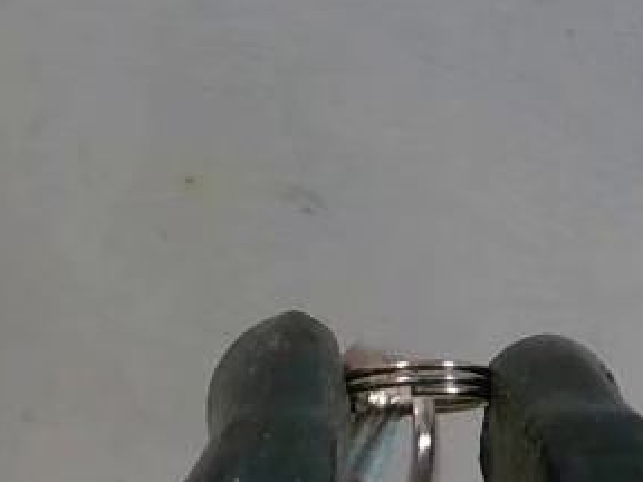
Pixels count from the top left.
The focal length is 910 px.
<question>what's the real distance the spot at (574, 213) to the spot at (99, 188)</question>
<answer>~29 centimeters</answer>
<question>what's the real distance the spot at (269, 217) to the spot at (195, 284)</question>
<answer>~7 centimeters</answer>
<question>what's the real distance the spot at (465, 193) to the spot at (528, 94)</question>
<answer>~6 centimeters</answer>
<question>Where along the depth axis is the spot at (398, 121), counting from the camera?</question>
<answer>~49 centimeters</answer>
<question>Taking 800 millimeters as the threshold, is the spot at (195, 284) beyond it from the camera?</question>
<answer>nope</answer>
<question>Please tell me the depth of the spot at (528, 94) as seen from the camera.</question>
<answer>~46 centimeters</answer>
